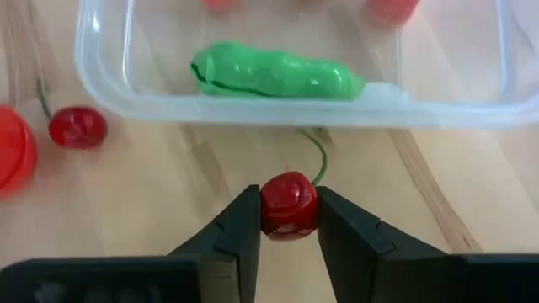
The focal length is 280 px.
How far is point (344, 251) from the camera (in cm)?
7.7
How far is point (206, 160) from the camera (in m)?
0.157
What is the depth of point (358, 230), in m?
0.070
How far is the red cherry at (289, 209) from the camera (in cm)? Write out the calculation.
Real span ≈ 2.3 cm
Opposite edges: (288, 172), (290, 236)
Span in pixels = √((290 - 288)² + (236 - 172)²) = 64 px
Depth = focal length · real span / span in pixels = 280 · 2.3 / 64 = 10.1 cm
